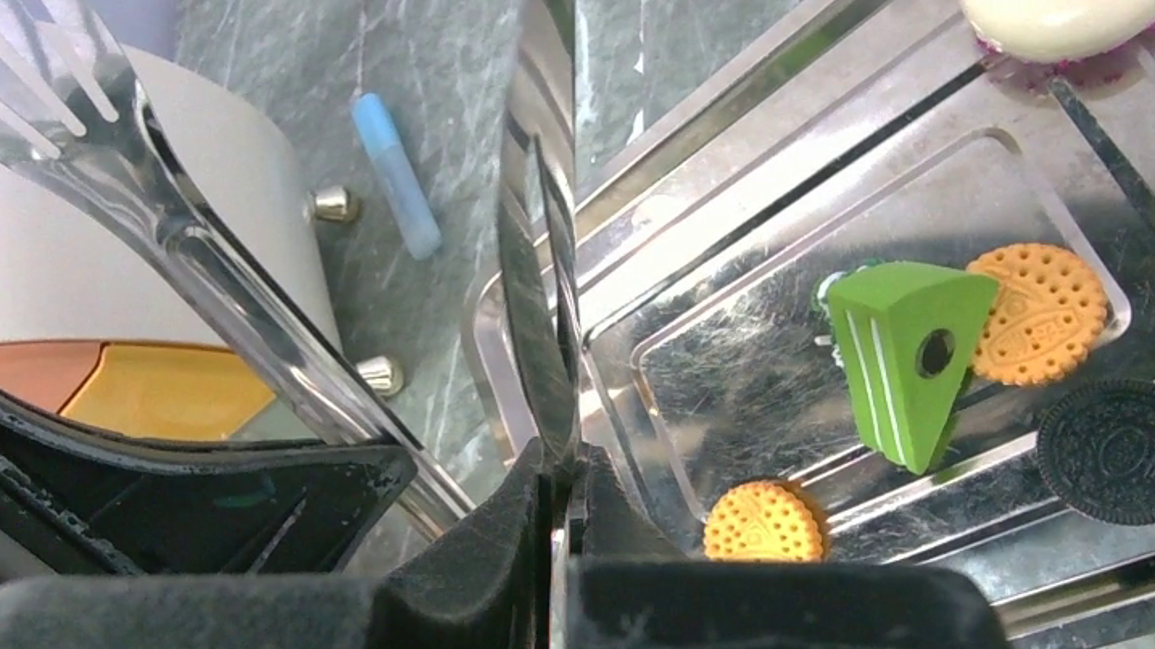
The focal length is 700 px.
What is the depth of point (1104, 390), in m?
0.219
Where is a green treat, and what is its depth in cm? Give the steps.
Pixel: (909, 308)
Opposite edges: (835, 335), (961, 378)
Span in the image = sqrt((961 - 835)**2 + (378 - 335)**2) = 133 px
Actual span ~ 4.5 cm
Depth = focal length * actual span / span in the image = 700 * 4.5 / 133 = 23.7 cm
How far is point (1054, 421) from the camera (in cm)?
22.6
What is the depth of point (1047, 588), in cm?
23.6
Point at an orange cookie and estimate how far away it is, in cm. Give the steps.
Pixel: (1047, 316)
Opposite edges: (1034, 244), (1043, 382)
Span in the image = sqrt((1043 - 1034)**2 + (382 - 244)**2) = 138 px
Actual span ~ 4.6 cm
Depth = focal length * actual span / span in the image = 700 * 4.6 / 138 = 23.3 cm
